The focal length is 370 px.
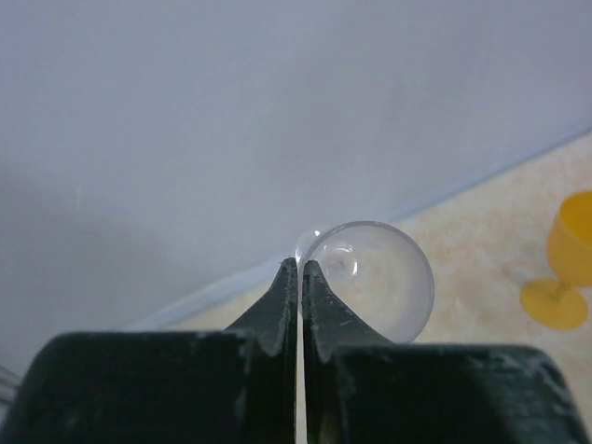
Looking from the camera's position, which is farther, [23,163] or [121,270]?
[121,270]

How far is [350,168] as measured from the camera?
53.1 cm

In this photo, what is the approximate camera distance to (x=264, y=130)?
0.440 m

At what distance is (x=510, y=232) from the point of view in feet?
1.812

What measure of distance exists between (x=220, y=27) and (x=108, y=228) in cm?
26.8

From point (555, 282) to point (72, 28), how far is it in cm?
62.0

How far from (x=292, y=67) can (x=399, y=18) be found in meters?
0.137

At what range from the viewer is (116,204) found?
42.9 centimetres

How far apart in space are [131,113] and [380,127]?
1.033 feet

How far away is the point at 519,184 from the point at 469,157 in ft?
0.324

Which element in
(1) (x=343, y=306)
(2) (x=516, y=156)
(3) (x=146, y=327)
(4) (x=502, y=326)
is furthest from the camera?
(2) (x=516, y=156)

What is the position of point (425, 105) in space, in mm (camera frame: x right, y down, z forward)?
(183, -163, 508)

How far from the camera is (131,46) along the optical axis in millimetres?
332

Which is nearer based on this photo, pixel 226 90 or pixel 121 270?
pixel 226 90

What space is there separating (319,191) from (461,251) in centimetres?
23.5

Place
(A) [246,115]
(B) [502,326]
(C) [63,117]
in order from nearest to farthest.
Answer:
(C) [63,117], (A) [246,115], (B) [502,326]

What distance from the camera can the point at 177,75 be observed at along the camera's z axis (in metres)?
0.363

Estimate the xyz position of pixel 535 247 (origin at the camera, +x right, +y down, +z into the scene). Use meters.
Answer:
(0.353, 0.038, 0.526)

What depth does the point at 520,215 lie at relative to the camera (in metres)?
0.570

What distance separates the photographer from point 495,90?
1.768ft

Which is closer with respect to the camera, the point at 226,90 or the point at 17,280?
the point at 226,90

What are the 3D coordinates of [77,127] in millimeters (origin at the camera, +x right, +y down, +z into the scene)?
(-215, -93, 359)

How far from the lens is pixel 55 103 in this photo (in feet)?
1.109
